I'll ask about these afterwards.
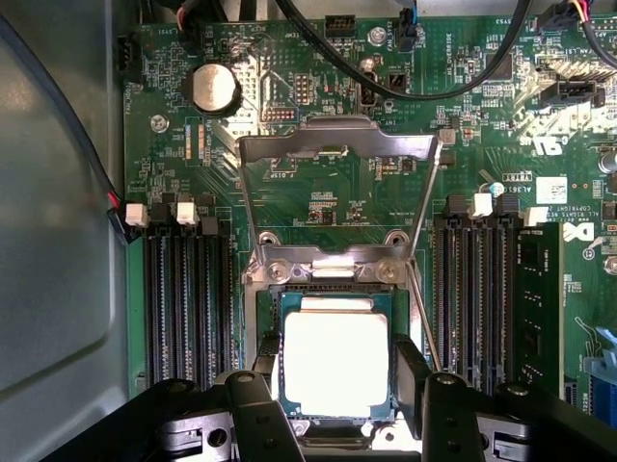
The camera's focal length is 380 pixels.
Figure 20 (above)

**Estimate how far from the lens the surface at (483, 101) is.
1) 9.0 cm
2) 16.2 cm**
2)

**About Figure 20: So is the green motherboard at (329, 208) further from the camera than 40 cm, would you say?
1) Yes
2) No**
2)

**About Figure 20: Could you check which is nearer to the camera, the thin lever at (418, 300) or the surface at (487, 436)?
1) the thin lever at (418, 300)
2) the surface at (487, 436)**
2)

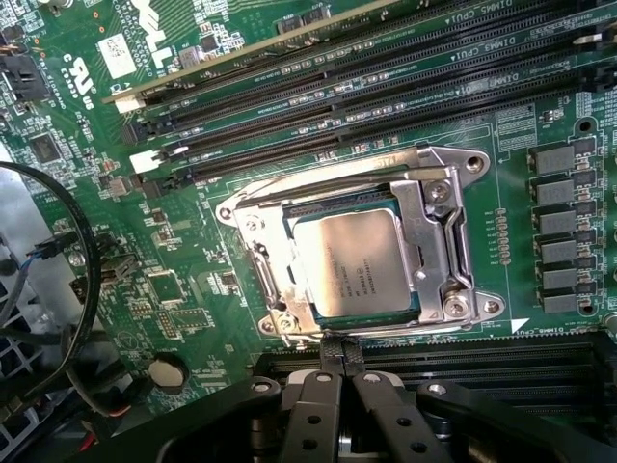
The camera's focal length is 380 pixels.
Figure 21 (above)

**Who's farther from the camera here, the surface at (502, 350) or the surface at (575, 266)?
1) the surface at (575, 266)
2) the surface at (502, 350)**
2)

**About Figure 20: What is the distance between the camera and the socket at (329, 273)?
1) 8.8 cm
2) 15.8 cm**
2)

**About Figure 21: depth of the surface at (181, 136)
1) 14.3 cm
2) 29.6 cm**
1)

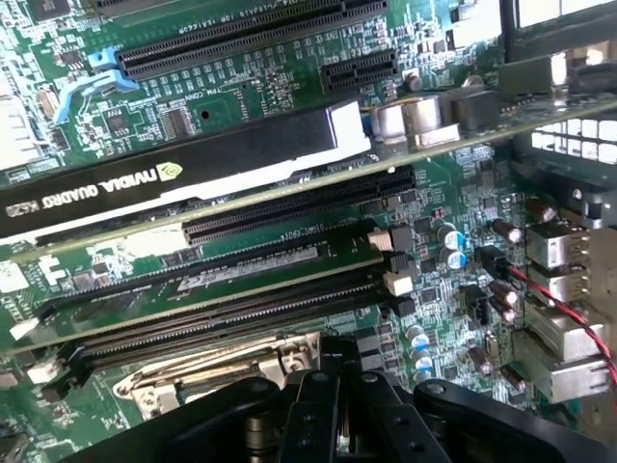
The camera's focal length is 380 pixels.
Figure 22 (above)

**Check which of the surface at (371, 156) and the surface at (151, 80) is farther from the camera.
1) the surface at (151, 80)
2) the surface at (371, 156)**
1)

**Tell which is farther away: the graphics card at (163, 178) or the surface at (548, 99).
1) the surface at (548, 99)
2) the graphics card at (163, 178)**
1)

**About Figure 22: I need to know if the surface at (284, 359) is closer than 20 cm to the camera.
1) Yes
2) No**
1)

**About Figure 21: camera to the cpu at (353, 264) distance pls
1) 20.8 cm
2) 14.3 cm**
2)

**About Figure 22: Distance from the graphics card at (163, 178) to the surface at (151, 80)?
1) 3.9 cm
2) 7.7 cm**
2)

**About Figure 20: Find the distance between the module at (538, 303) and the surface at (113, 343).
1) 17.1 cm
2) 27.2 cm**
1)

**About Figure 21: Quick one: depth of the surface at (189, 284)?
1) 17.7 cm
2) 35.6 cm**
1)

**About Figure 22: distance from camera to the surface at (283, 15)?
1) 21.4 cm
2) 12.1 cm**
2)

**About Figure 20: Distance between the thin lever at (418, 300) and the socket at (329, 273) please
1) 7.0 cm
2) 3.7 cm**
2)

